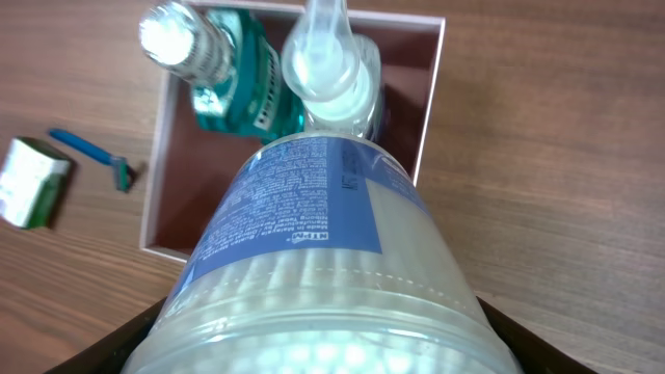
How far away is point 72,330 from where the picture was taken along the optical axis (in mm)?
379

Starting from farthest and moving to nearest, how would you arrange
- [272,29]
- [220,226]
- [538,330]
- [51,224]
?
[51,224], [538,330], [272,29], [220,226]

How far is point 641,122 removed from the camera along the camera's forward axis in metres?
0.27

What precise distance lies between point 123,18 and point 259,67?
26.0 cm

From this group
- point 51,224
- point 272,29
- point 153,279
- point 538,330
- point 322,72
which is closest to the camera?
point 322,72

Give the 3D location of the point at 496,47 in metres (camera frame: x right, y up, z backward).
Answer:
(0.143, 0.119, -0.288)

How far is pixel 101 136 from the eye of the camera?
368 millimetres

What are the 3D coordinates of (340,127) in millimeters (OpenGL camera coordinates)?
(6, 34, -193)

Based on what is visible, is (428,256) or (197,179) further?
(197,179)

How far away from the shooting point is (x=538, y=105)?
28.1 cm

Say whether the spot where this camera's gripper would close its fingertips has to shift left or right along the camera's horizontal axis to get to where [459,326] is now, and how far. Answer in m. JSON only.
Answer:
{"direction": "right", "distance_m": 0.024}

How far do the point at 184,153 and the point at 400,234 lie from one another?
0.790 ft

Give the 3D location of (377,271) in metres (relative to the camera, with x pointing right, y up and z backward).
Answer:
(0.009, -0.016, -0.064)

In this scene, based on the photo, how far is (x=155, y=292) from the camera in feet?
1.17

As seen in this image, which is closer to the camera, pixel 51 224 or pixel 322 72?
pixel 322 72

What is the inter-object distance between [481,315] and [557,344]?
28.3cm

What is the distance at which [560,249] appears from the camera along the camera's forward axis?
11.00 inches

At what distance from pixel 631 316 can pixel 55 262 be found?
0.57 meters

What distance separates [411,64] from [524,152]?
4.76 inches

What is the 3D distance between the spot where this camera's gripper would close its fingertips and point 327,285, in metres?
0.04

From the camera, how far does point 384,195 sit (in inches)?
3.49

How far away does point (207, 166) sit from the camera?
30.9 centimetres

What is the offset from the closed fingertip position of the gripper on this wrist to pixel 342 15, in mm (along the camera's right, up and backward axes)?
(6, 111, -54)

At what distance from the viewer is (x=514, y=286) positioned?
0.941ft

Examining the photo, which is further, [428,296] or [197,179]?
[197,179]

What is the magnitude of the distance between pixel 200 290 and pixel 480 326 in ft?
0.18

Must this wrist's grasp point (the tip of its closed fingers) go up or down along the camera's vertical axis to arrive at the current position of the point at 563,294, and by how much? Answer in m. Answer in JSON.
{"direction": "down", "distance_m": 0.056}
